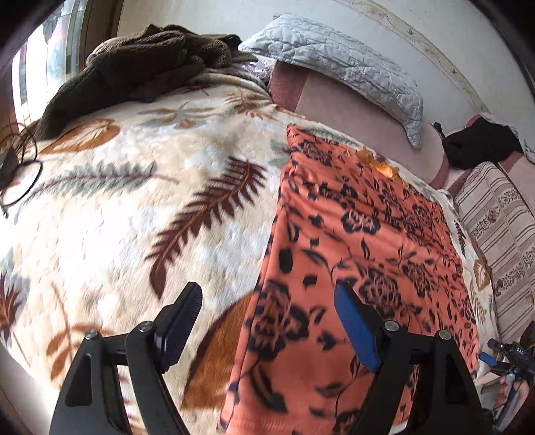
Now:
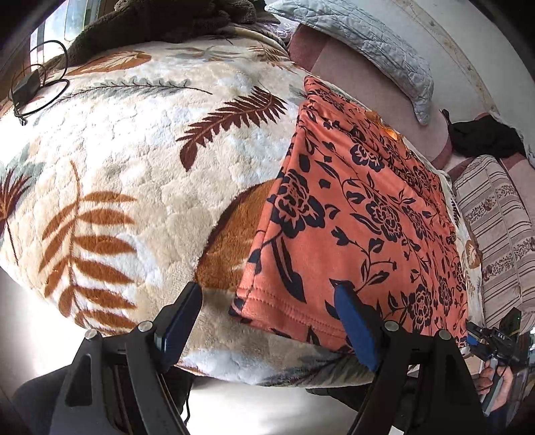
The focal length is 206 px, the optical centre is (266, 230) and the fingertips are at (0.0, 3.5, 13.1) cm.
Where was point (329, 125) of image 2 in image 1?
[314, 194]
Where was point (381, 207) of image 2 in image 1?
[376, 282]
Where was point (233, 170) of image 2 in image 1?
[206, 292]
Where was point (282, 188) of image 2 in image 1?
[259, 309]
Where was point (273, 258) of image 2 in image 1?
[251, 388]
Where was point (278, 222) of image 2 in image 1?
[255, 350]
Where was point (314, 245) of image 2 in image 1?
[297, 359]
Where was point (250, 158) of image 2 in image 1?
[223, 271]
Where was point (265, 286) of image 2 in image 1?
[244, 415]
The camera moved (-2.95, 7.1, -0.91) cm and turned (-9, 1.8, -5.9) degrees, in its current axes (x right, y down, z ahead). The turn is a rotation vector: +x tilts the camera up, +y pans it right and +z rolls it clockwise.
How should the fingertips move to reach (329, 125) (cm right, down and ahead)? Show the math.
Match in image 1: (314, 194)
Lens distortion: too large to triangulate
Estimated depth ~ 25.1 cm
Right of the camera ~ 8.7 cm
Down from the camera ~ -14.6 cm
From the fingertips = (right, down, depth) - fingertips = (8.7, -14.6, 25.1) - (0.0, 3.5, 13.1) = (8.7, -18.1, 12.0) cm
Between the fingers? no
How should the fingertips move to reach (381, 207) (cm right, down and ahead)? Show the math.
Match in image 1: (376, 282)
Lens distortion: too large to triangulate
Estimated depth ~ 23.6 cm
Right of the camera ~ 14.8 cm
Down from the camera ~ -3.0 cm
From the fingertips = (right, down, depth) - fingertips = (14.8, -3.0, 23.6) - (0.0, 3.5, 13.1) = (14.8, -6.5, 10.5) cm
Between the fingers? no
